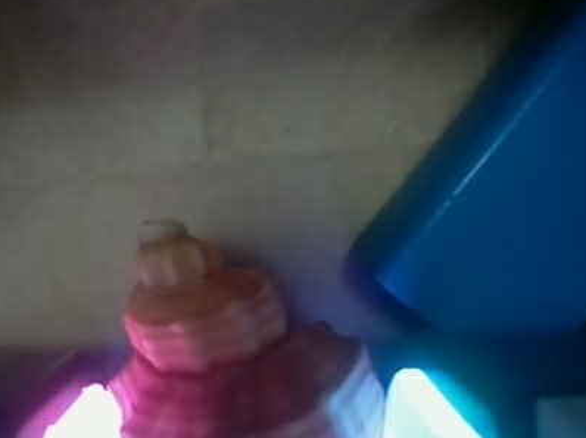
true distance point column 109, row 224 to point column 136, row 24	3.1 cm
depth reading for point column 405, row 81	7.6 cm
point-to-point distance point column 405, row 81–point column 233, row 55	2.7 cm
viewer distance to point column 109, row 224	7.3 cm
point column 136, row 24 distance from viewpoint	7.1 cm
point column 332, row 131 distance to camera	7.5 cm
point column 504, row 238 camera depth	7.1 cm
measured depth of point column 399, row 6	7.4 cm
